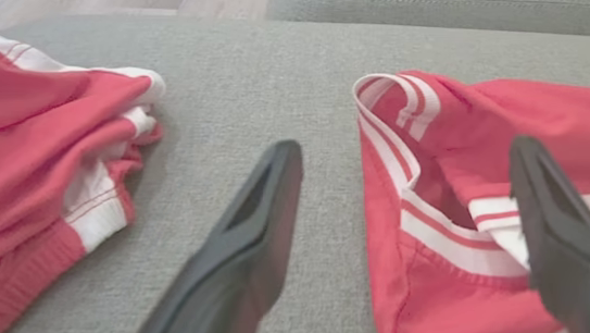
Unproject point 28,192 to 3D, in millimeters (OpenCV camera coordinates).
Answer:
(-99, 9, 225)

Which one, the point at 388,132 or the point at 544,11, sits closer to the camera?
the point at 388,132

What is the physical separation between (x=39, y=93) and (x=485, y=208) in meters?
0.215

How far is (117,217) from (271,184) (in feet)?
0.543

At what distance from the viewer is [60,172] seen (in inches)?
9.10

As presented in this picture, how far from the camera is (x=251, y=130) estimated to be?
0.307m

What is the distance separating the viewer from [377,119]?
0.772ft

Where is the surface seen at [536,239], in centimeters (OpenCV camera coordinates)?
(3.9, 1.2, 8.2)

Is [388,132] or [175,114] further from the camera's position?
[175,114]

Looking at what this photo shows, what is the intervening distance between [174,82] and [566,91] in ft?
0.783

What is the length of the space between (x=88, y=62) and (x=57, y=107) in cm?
11.4

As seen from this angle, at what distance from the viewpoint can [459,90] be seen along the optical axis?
8.81 inches

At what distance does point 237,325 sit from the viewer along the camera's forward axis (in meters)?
0.079

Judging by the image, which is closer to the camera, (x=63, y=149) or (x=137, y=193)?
(x=63, y=149)

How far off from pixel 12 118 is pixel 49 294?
8.3cm

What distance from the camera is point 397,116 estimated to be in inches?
9.16

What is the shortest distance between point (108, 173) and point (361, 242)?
0.376 ft

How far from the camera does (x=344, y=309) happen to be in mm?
219

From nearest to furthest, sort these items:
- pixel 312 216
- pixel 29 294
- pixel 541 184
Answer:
pixel 541 184 < pixel 29 294 < pixel 312 216

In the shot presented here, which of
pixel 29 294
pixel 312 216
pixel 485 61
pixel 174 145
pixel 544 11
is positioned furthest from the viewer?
pixel 544 11

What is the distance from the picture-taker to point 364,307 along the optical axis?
21.9 cm

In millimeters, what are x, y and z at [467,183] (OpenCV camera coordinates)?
(75, 8, 226)

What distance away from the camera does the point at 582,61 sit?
0.362 m
